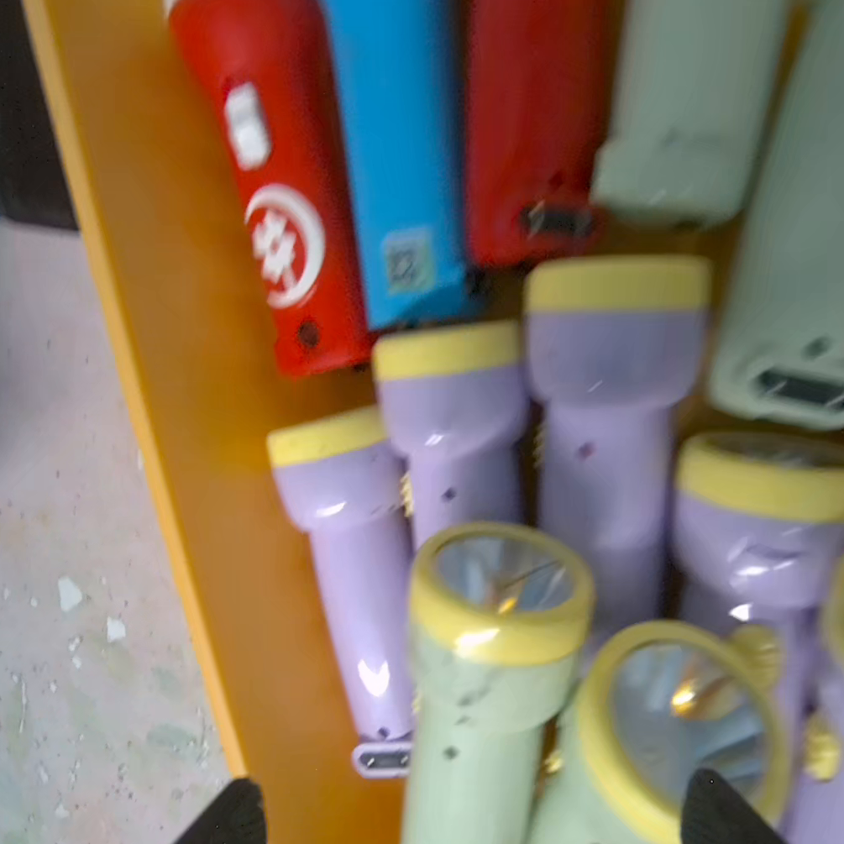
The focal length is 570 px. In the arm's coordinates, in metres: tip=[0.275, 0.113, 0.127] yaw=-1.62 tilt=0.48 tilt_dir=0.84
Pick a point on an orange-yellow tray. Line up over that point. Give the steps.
Orange-yellow tray: pixel (159, 371)
Going straight down, the gripper lands at: (525, 682)
Offset right in the image ≈ -0.118 m
Offset up in the image ≈ 0.065 m
Image right, in the arm's axes = (cos(yaw), sin(yaw)) = (cos(-1.62), sin(-1.62)) = (-0.049, -0.999)
Image up, in the arm's axes = (-sin(yaw), cos(yaw)) = (0.999, -0.049)
Move = offset right × image right + offset up × image up = -0.118 × (-0.049, -0.999) + 0.065 × (0.999, -0.049) = (0.071, 0.115) m
Goal = tip + move = (0.275, 0.113) + (0.071, 0.115) = (0.346, 0.228) m
Length of the move = √(0.071² + 0.115²) = 0.135 m
Already lined up (within 0.02 m)? 0.135 ≥ 0.02, so no
